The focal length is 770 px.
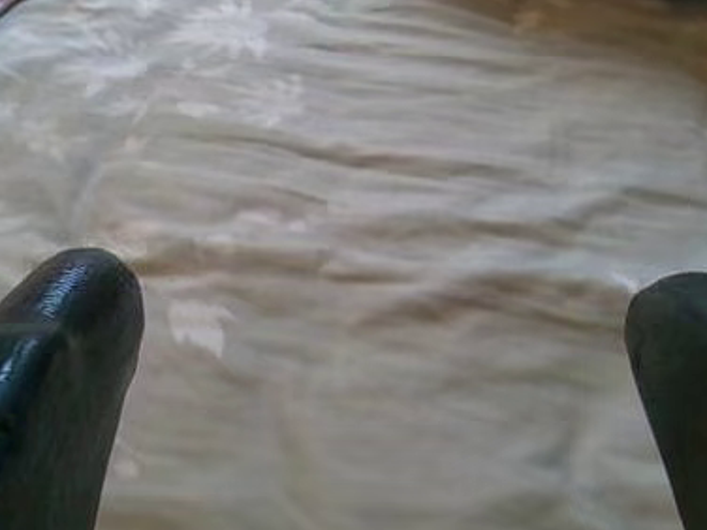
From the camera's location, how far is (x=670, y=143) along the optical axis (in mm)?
555

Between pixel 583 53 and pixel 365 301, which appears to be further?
pixel 583 53

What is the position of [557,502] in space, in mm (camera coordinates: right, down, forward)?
(91, 108, 346)

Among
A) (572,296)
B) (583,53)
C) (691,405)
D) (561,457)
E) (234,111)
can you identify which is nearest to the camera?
(691,405)

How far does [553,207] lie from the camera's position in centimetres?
49.0

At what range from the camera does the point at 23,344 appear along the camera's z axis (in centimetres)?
7.2

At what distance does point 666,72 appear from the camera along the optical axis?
62.5 centimetres

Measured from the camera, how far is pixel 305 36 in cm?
60.6

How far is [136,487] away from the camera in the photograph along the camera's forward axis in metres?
0.325

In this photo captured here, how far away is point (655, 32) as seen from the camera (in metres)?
0.666

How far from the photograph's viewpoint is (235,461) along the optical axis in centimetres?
34.0

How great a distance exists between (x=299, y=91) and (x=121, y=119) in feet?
0.424

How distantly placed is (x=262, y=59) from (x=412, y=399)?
1.036ft

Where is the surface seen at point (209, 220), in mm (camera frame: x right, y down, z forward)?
(-87, -26, 447)

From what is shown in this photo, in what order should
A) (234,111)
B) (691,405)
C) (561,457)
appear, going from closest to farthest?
(691,405), (561,457), (234,111)

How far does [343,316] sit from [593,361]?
0.442 ft

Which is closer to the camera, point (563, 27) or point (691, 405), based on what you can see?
point (691, 405)

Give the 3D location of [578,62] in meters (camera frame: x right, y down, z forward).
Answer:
(0.181, -0.165, 0.621)

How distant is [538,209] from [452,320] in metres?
0.119

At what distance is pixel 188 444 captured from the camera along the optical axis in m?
0.344

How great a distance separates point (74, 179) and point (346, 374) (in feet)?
0.702

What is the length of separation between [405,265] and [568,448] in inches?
5.32

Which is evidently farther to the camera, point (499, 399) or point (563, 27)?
point (563, 27)
